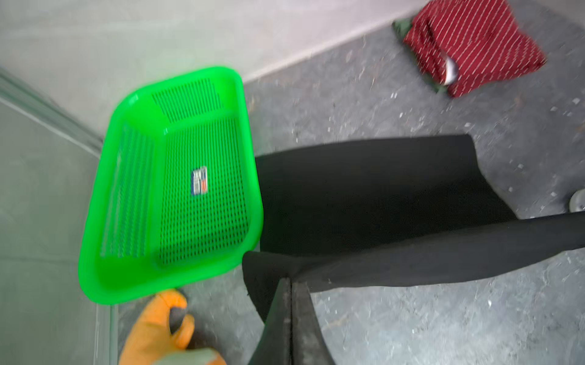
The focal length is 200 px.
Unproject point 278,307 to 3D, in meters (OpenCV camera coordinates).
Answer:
(-0.005, 0.046, 0.076)

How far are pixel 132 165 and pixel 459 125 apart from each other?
647 millimetres

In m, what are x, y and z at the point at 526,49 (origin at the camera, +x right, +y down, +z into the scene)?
(0.463, -0.231, 0.401)

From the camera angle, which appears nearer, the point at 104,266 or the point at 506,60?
the point at 104,266

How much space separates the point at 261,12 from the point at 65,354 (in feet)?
2.297

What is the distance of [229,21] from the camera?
1.482 feet

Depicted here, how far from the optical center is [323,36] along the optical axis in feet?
1.830

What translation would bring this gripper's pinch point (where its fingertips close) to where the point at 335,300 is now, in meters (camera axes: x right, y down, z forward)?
(0.066, 0.129, 0.216)

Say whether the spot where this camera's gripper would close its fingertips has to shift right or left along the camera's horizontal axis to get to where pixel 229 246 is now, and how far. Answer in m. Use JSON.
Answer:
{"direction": "left", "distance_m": 0.111}

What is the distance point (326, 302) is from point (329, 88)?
417 mm

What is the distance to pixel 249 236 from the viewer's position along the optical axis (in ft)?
0.919

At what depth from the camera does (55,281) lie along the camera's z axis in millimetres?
359

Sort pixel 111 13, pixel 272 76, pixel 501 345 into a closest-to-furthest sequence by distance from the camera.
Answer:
pixel 501 345 < pixel 111 13 < pixel 272 76

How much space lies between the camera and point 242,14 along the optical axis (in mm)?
450

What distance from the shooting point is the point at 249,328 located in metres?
0.312

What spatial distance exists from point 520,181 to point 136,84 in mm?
796

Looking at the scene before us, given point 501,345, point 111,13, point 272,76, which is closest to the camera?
point 501,345

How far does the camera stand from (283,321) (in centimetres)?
7.1

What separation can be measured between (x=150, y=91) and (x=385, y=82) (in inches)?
20.46

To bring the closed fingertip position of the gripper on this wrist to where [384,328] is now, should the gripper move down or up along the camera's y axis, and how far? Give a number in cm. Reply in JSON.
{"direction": "down", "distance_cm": 15.4}

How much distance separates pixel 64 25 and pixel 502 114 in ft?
2.734

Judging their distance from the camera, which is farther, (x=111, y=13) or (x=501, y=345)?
(x=111, y=13)

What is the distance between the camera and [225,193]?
0.403m

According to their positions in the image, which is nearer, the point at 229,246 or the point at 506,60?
the point at 229,246

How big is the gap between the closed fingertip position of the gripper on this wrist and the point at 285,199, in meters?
0.294

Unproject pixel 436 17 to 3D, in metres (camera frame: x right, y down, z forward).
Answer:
(0.314, -0.320, 0.442)

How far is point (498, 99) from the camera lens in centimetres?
41.6
